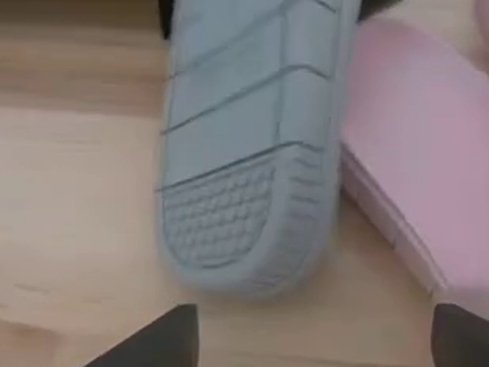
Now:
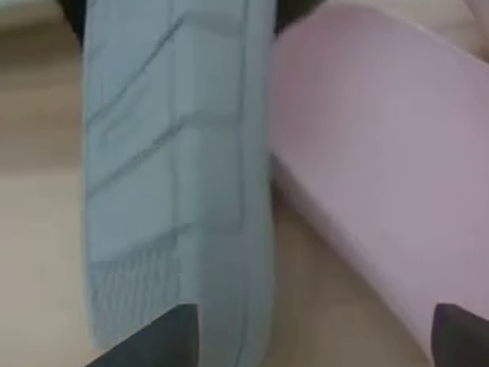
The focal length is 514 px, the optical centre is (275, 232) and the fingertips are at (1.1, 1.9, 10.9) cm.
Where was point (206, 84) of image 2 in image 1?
[314, 42]
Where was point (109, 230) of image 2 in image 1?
[192, 157]
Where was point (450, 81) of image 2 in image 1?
[465, 90]
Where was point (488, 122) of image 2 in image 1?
out of view
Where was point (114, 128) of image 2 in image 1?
[204, 76]
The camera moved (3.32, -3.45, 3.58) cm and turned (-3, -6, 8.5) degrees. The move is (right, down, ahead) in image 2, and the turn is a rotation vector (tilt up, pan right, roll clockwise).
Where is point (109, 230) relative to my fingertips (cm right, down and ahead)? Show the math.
In image 1: (192, 157)
Lens distortion: small
With the camera's turn undone = (192, 157) rotated by (3, 6, -8.5) degrees = (234, 140)
Disparity in x = 234 - 109 = 125 px
Pixels from centre = 234 - 275 = -41 px
Depth = (focal length * move right - pixels from centre * move ahead) / disparity = (514 * 3.32 - (-41) * 3.58) / 125 = (1706.48 - (-146.78)) / 125 = 1853.26 / 125 = 14.8 cm
Right of the camera = (x - centre x) * depth / focal length = (109 - 275) * 14.8 / 514 = -4.8 cm
Down from the camera = (y - centre y) * depth / focal length = (230 - 232) * 14.8 / 514 = -0.1 cm
Offset = (right, down, depth) - fingertips = (-4.8, -0.1, 14.8) - (1.1, 1.9, 10.9) = (-5.9, -2.0, 3.9) cm
Between the fingers? no
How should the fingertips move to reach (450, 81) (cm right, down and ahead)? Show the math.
In image 1: (465, 90)
Lens distortion: small
With the camera's turn undone = (465, 90) rotated by (3, 6, -8.5) degrees = (506, 21)
Disparity in y = 21 - 81 = -60 px
Pixels from centre = 21 - 232 = -211 px
Depth = (focal length * move down - pixels from centre * move ahead) / disparity = (514 * (-3.45) - (-211) * 3.58) / (-60) = (-1773.3 - (-755.38)) / (-60) = -1017.92 / (-60) = 17.0 cm
Right of the camera = (x - centre x) * depth / focal length = (450 - 275) * 17.0 / 514 = 5.8 cm
Down from the camera = (y - centre y) * depth / focal length = (81 - 232) * 17.0 / 514 = -5.0 cm
Offset = (right, down, depth) - fingertips = (5.8, -5.0, 17.0) - (1.1, 1.9, 10.9) = (4.7, -6.9, 6.1) cm
Between the fingers? no
